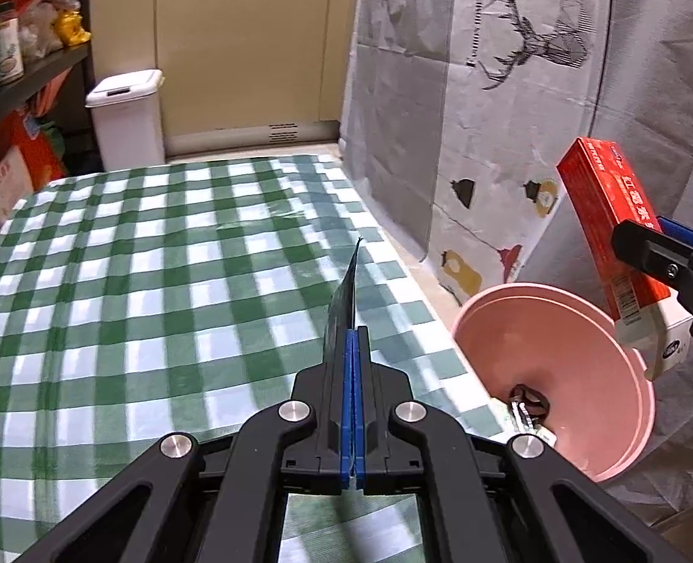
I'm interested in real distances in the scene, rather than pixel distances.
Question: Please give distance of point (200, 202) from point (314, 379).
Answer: Looks like 379mm.

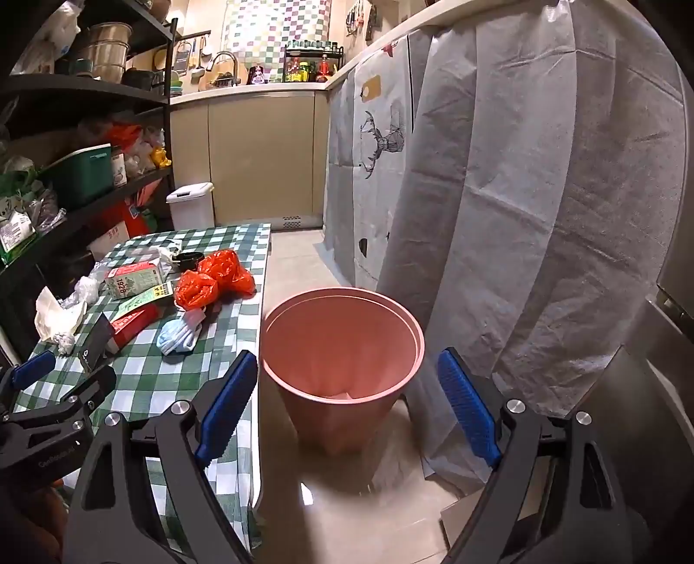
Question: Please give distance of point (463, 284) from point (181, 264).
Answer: Looks like 497mm.

